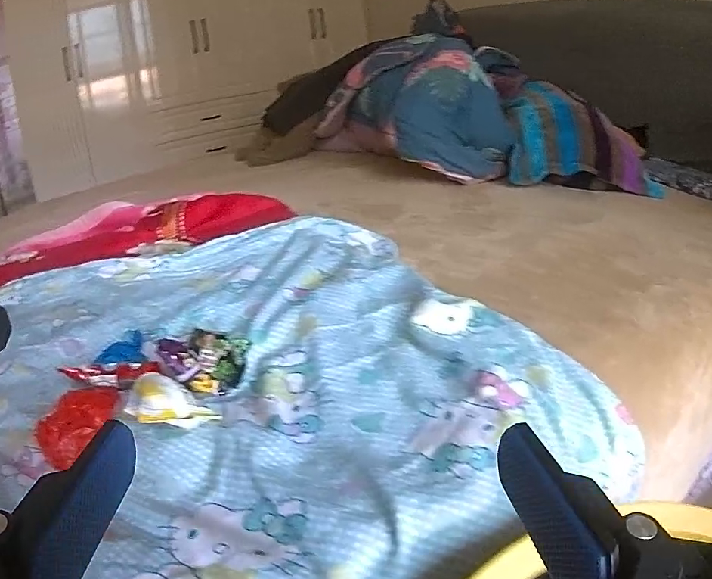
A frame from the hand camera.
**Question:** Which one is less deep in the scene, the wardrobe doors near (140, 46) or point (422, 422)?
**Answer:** Point (422, 422).

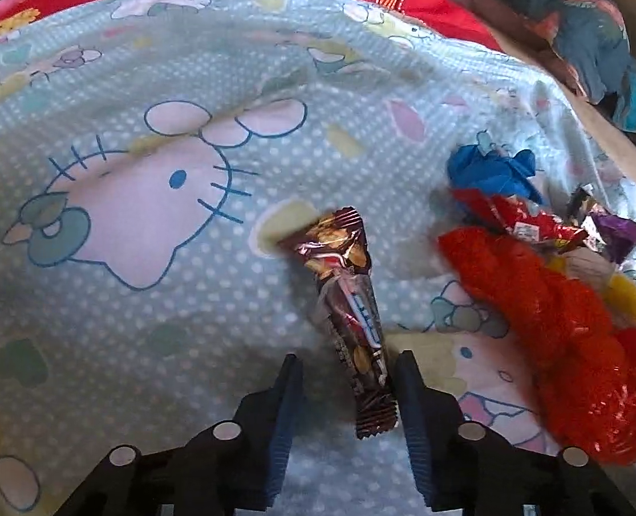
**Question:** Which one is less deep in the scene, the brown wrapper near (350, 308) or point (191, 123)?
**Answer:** The brown wrapper near (350, 308).

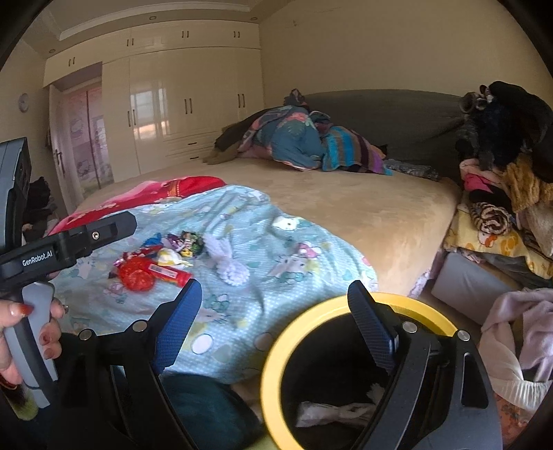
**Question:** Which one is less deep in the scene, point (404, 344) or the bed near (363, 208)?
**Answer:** Point (404, 344).

